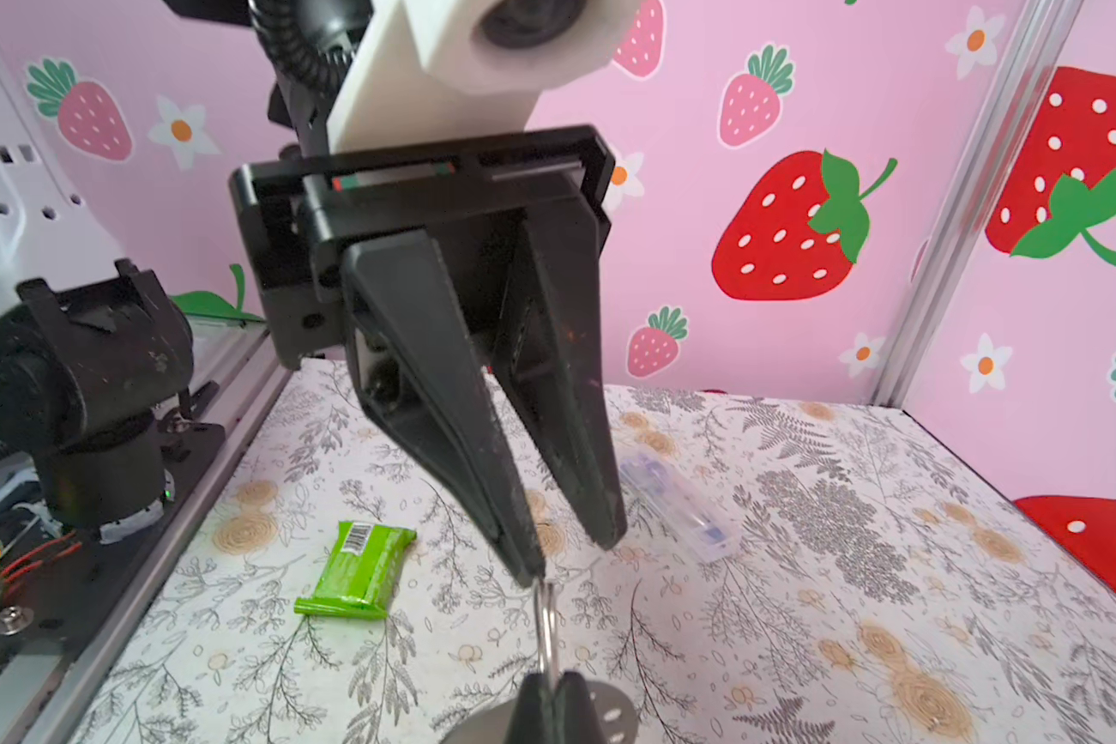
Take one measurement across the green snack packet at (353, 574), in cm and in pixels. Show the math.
Physical span ≈ 6.4 cm
Edge pixels: (338, 617), (372, 524)
Apparent span = √((372 − 338)² + (617 − 524)²) = 99 px
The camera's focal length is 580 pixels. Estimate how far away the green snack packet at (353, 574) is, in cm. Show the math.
Distance from the camera = focal length × physical span / apparent span = 580 × 6.4 / 99 = 37.5 cm
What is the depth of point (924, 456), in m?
0.629
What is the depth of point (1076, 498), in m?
0.542
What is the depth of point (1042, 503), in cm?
57.0
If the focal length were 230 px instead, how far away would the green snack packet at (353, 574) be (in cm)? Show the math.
Distance from the camera = focal length × physical span / apparent span = 230 × 6.4 / 99 = 14.9 cm
